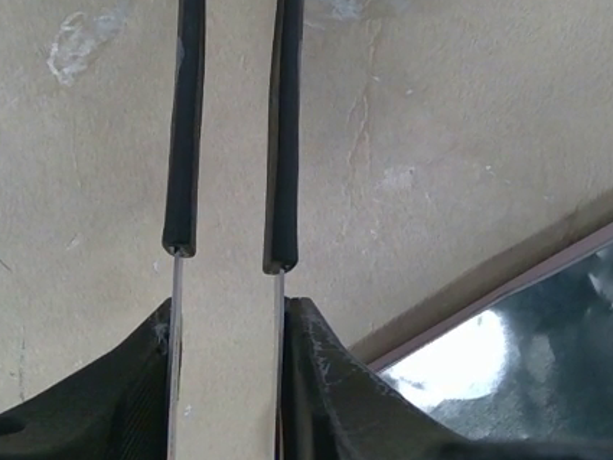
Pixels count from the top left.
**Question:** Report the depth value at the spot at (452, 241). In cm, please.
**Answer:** Around 22.9 cm.

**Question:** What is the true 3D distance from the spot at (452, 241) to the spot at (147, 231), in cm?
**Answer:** 10.9 cm or so.

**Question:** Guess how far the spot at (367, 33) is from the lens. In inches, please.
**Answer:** It's roughly 7.8 in from the lens.

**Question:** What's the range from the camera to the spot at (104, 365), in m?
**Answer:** The spot at (104, 365) sits about 0.099 m away.

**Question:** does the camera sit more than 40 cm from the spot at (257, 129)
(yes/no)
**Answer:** No

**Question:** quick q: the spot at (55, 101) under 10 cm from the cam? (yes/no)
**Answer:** No

